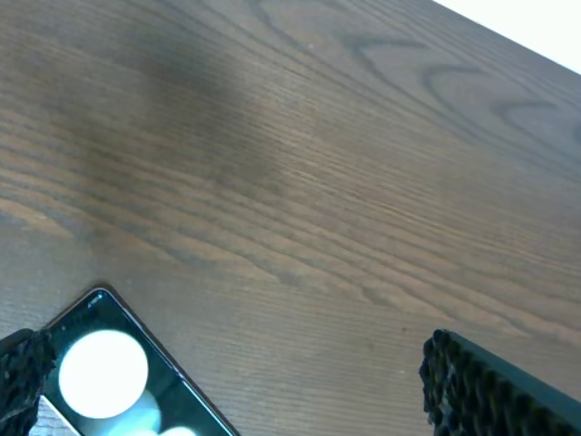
* **the phone at (122, 392) L/R of the fingertips:** Left
* **the phone at (122, 392) forward distance from tips along the approach axis:** 0.118 m
* **the phone at (122, 392) above/below tool axis (wrist cam):** 0.155 m down
